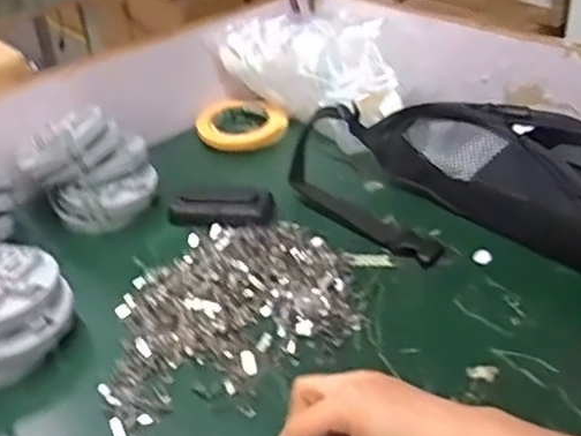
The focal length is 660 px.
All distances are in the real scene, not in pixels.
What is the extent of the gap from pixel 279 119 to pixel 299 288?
0.30 m

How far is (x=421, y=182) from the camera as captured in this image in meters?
0.69

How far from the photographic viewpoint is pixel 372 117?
0.78 meters

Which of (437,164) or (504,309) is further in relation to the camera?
(437,164)

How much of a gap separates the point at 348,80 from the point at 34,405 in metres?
0.45

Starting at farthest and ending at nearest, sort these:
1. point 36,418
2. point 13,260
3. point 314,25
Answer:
point 314,25 > point 13,260 > point 36,418

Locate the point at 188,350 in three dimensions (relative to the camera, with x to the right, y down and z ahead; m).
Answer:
(-0.083, 0.103, 0.543)

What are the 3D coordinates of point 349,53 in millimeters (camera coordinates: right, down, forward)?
(67, -186, 732)

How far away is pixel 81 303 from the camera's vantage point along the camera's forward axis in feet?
1.96

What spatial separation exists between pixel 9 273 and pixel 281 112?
40.3cm

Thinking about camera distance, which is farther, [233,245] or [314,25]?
[314,25]

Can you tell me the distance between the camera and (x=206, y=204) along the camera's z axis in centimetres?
67.6

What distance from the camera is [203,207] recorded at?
2.216ft

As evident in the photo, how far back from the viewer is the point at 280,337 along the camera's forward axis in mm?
554

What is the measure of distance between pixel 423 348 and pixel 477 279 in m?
0.09

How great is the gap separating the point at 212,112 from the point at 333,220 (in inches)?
10.00

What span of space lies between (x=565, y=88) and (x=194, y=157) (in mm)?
412

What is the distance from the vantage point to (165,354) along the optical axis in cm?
54.0

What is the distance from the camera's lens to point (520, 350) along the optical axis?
536 mm

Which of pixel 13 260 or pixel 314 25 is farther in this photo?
pixel 314 25

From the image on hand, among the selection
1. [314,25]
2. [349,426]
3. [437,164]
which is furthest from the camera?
[314,25]

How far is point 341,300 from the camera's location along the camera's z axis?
581 mm

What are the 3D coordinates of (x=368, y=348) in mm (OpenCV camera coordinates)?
(59, 99, 544)
